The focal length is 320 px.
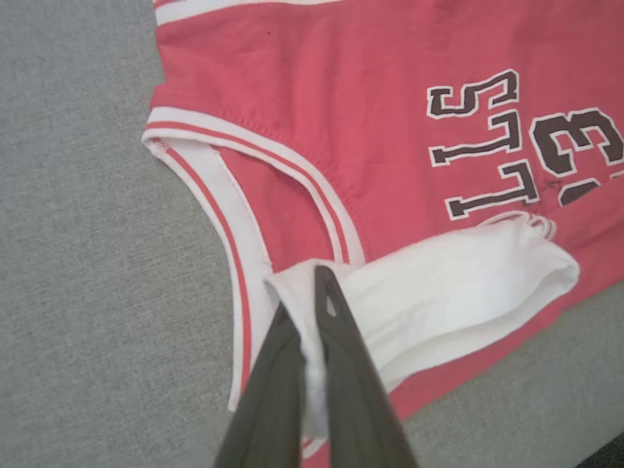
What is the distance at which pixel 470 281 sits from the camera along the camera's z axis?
4.82 inches

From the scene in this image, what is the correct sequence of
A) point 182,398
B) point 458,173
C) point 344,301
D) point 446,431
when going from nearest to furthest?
point 344,301 < point 182,398 < point 446,431 < point 458,173

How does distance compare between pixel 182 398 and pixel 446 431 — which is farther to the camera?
pixel 446 431

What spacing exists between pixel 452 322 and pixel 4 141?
221 millimetres

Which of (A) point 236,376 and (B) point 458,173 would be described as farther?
(B) point 458,173

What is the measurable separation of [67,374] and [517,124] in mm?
276

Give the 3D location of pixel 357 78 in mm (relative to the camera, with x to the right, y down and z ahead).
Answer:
(26, -89, 187)

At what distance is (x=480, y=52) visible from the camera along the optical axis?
21.1 cm

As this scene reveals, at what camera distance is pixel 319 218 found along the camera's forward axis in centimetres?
16.2

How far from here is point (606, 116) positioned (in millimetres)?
217

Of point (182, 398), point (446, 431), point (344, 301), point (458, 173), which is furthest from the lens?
point (458, 173)

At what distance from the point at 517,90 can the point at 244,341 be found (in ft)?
0.74

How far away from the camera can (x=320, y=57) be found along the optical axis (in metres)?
0.19

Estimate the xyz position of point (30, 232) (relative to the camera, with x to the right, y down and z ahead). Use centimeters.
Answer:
(-12.9, -0.1, 14.2)

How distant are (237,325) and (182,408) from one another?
43 mm

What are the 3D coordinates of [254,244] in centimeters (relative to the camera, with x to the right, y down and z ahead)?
(-2.7, 0.5, 15.1)

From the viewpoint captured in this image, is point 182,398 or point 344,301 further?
point 182,398

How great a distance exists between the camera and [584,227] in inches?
6.92

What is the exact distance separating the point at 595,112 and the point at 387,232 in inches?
7.23

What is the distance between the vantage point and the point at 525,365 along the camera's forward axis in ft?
0.57

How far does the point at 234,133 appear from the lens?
162 millimetres

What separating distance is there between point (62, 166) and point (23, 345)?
84 millimetres

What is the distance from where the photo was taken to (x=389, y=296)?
112 millimetres
